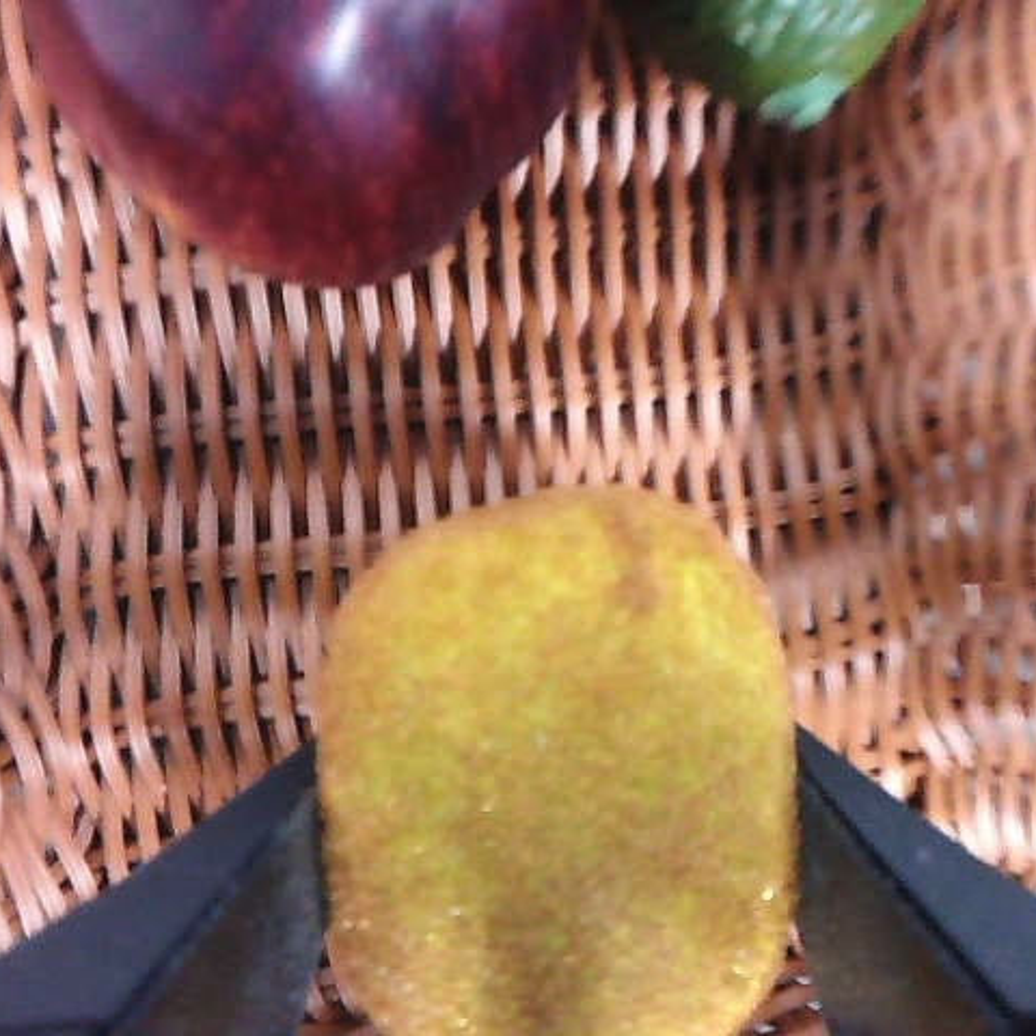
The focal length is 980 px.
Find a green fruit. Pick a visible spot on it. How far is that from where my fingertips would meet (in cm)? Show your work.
Where the fingertips would meet: at (570, 754), depth ≈ 12.3 cm
Green fruit: at (553, 706), depth ≈ 8.8 cm
Forward = object depth - fingertip depth = 8.8 - 12.3 = -3.5 cm
Right of the fingertips ≈ -0.2 cm
Down from the fingertips ≈ -1.3 cm
Distance = sqrt(forward^2 + right^2 + down^2) = sqrt((-3.5)^2 + (-0.2)^2 + (-1.3)^2) = 3.7 cm
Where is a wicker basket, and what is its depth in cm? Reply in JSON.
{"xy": [918, 335], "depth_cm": 14.6}
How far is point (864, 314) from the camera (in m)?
0.15
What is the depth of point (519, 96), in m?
0.11
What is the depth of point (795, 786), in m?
0.10
